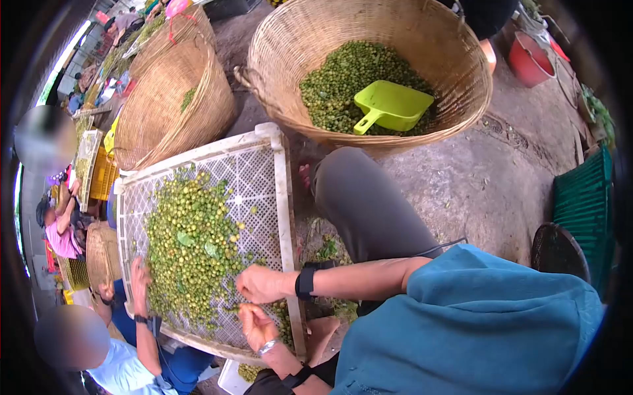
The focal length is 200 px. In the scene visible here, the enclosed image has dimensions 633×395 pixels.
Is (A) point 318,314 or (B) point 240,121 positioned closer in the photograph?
(A) point 318,314

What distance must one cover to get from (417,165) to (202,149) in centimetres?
71.8

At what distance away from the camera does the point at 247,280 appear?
32.6 cm

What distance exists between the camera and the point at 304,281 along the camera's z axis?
29.8 cm

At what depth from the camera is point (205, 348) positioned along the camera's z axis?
1.283 ft

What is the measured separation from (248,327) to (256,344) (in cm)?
3.7

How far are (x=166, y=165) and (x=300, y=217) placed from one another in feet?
1.703

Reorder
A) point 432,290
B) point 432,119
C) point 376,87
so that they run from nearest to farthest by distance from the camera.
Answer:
point 432,290 → point 432,119 → point 376,87

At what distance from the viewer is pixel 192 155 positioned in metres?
0.483

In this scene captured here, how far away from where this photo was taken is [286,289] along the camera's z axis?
30.6 cm

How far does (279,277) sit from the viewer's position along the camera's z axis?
32.1 centimetres

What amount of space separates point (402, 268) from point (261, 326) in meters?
0.306

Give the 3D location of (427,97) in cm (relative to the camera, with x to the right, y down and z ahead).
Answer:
(38.7, -34.4, 57.5)

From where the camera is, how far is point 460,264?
0.590 ft

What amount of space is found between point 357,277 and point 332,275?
0.133 feet

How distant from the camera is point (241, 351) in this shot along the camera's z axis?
0.402 metres

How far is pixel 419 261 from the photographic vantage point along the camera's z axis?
10.12 inches

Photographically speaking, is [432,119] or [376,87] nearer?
[432,119]

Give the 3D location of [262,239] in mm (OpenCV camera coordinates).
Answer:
(-125, 102, 451)

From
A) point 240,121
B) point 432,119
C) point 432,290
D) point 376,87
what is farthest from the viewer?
point 240,121

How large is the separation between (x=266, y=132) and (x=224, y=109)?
0.416 metres

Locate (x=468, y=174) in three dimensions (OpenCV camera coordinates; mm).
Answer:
(603, -86, 640)

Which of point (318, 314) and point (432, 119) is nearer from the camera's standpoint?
point (432, 119)
